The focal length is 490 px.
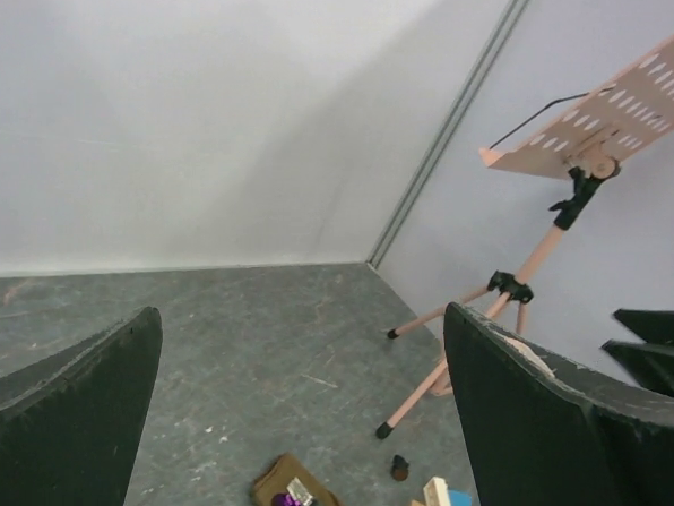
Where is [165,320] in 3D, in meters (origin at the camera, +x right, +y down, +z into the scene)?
(-0.292, 0.115, 0.813)

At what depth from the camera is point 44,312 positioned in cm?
72.0

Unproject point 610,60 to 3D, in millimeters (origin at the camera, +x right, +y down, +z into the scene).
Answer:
(483, -342, 894)

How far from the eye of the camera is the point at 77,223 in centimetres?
79.0

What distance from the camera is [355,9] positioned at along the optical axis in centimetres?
83.9

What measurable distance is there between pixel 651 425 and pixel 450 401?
93.1cm

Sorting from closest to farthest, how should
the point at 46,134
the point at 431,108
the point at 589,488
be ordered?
the point at 589,488, the point at 46,134, the point at 431,108

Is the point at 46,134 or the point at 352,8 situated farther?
the point at 352,8

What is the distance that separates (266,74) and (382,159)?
0.371m

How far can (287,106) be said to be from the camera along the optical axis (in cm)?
88.3

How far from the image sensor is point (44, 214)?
0.749 meters

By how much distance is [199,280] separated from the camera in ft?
3.080

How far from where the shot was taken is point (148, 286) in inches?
33.99

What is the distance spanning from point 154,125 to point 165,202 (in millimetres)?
151

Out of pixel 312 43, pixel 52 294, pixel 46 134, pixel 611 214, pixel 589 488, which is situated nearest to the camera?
pixel 589 488

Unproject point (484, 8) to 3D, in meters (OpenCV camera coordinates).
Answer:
(0.295, -0.491, 0.998)

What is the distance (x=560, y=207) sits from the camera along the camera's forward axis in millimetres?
735

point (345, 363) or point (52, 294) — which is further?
point (345, 363)

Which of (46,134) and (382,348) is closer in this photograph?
(46,134)

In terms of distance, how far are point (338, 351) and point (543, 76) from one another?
672mm

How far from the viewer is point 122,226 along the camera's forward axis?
842mm

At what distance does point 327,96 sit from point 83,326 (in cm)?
58.3

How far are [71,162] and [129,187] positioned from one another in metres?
0.102
